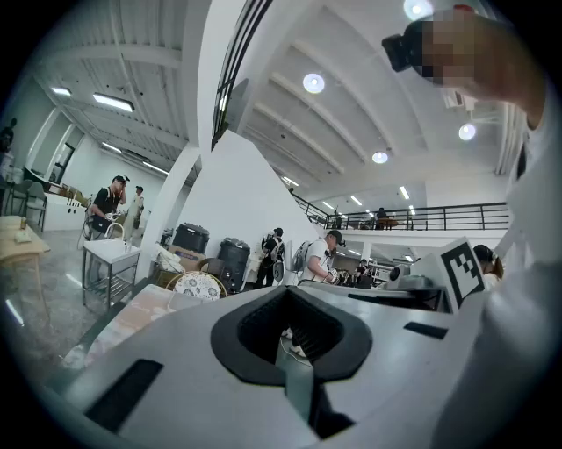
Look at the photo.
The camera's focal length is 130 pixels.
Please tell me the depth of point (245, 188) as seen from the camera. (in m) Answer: 3.114 m
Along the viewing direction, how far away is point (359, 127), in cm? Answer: 373.0 cm
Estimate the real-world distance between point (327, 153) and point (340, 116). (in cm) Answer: 196.9 cm
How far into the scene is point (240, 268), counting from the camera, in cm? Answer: 231.5 cm
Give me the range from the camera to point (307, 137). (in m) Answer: 4.952 m
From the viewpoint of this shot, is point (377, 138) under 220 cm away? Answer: No
